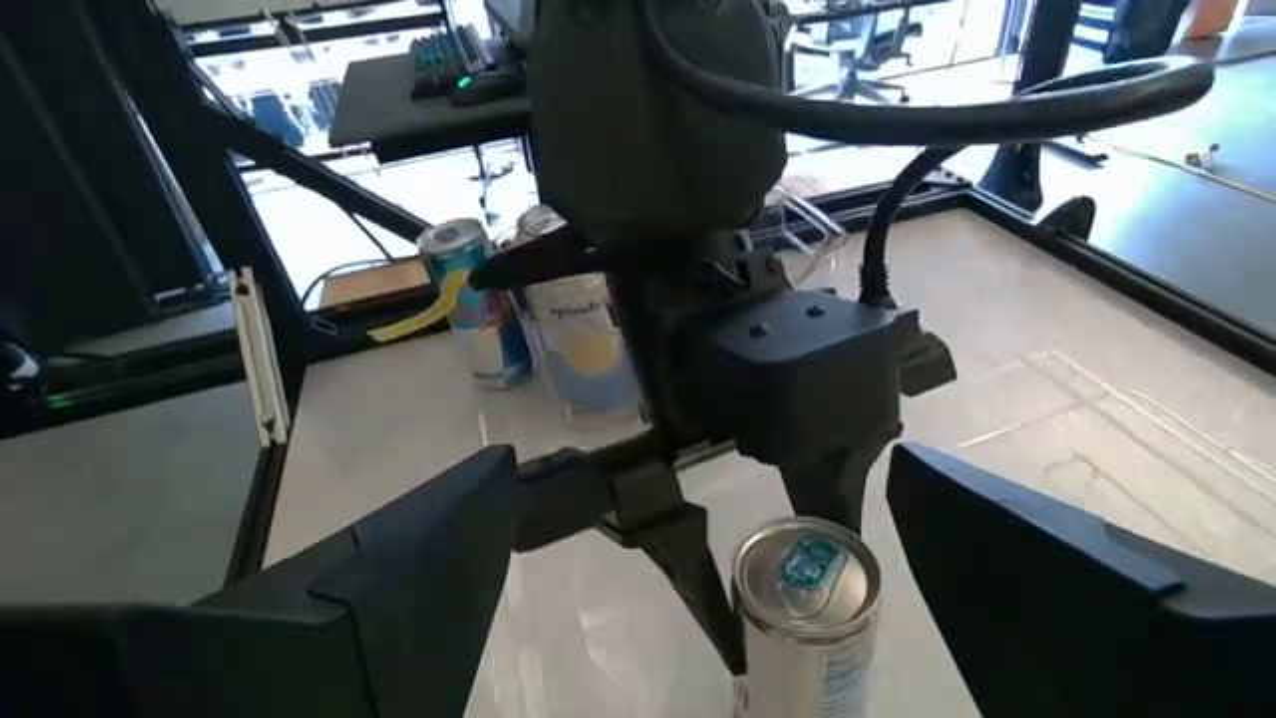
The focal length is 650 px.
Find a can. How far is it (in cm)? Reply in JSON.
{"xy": [804, 567], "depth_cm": 23.0}
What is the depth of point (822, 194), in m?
0.777
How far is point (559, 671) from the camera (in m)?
0.348
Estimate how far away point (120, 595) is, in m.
0.415
